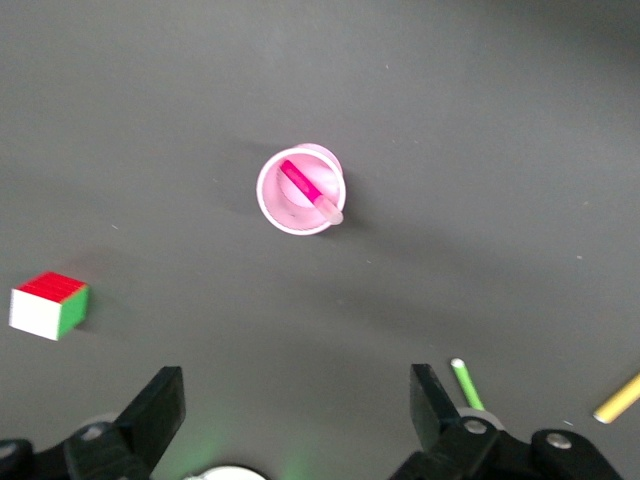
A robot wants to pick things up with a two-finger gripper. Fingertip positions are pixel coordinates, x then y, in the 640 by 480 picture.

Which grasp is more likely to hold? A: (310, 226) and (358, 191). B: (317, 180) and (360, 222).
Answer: B

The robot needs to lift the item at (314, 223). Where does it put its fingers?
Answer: [[289, 244], [299, 197]]

